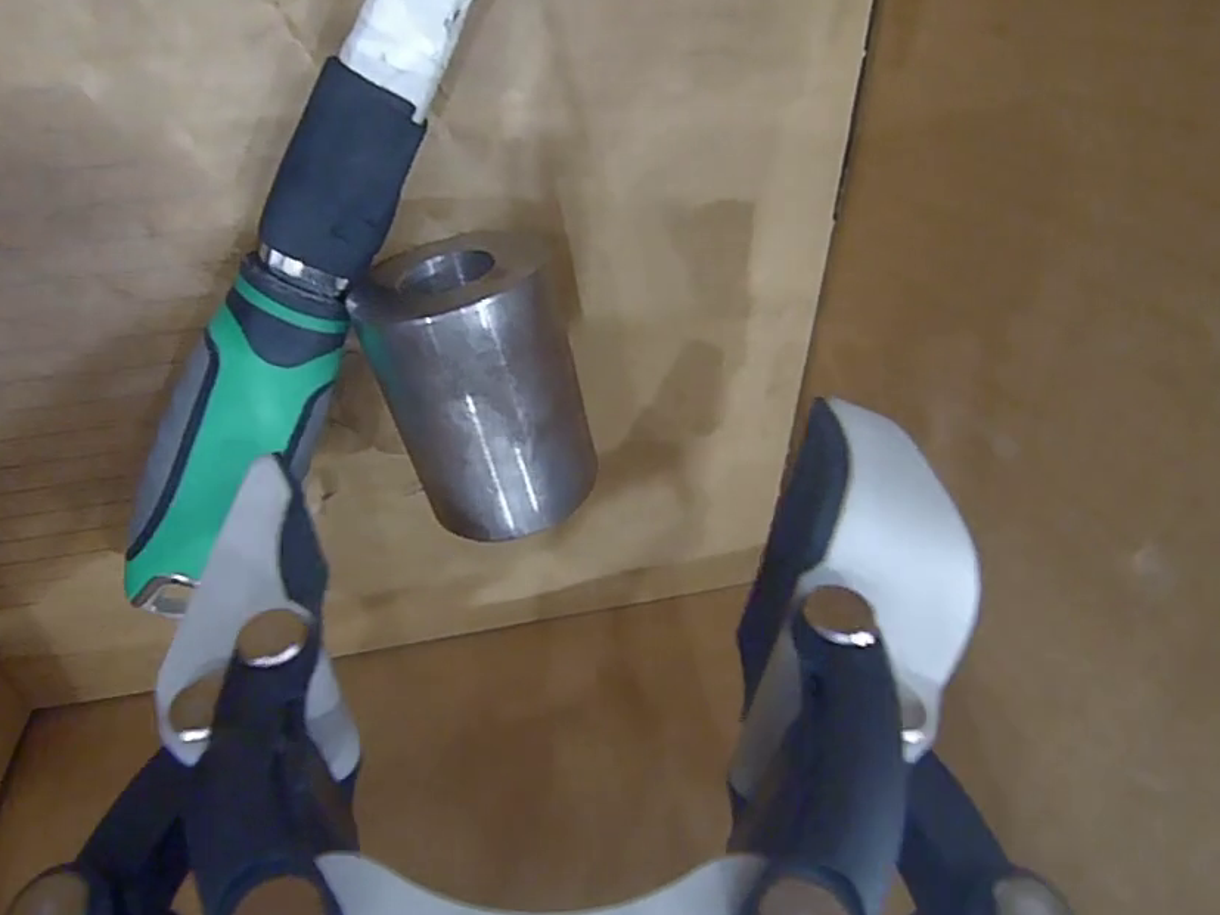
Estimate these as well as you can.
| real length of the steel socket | 6.1 centimetres |
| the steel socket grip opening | 3.6 centimetres |
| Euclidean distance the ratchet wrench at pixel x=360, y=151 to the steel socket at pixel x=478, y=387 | 4.5 centimetres |
